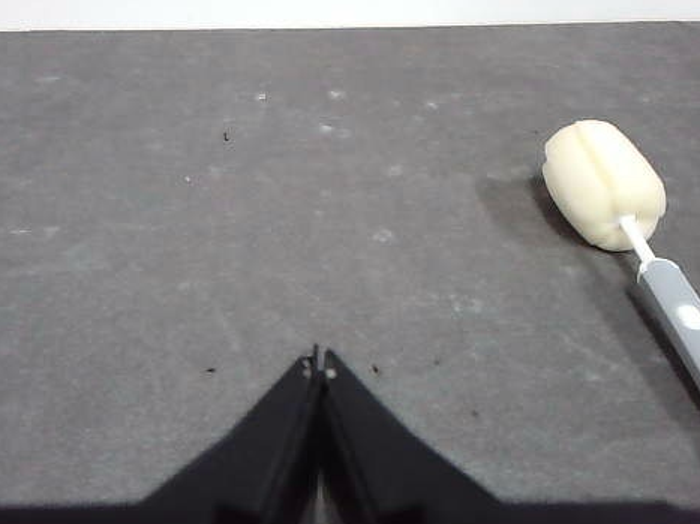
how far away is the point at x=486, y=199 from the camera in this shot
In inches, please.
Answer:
approximately 16.9 inches
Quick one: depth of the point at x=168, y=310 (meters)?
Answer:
approximately 0.327 meters
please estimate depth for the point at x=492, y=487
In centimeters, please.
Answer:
approximately 25.4 centimeters
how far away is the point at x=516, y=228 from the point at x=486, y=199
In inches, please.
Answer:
approximately 1.4 inches
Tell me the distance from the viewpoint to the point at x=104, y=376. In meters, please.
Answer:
approximately 0.289 meters
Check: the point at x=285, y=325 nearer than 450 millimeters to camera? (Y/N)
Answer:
Y
